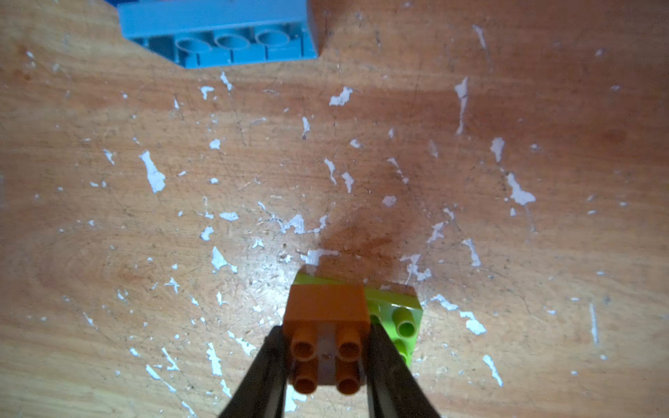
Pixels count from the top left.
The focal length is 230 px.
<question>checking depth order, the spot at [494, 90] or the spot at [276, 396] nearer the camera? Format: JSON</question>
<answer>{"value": "spot at [276, 396]"}</answer>
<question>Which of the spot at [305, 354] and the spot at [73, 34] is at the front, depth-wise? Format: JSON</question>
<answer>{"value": "spot at [305, 354]"}</answer>
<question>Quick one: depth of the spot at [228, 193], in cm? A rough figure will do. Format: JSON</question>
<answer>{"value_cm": 12}</answer>
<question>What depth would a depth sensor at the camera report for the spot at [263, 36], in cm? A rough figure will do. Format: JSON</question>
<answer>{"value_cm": 9}</answer>
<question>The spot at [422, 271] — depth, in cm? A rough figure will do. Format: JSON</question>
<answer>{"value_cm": 12}</answer>
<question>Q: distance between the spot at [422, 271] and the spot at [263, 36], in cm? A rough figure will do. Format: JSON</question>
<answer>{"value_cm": 12}</answer>
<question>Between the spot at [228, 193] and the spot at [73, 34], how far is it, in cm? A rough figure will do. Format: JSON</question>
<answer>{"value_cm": 10}</answer>
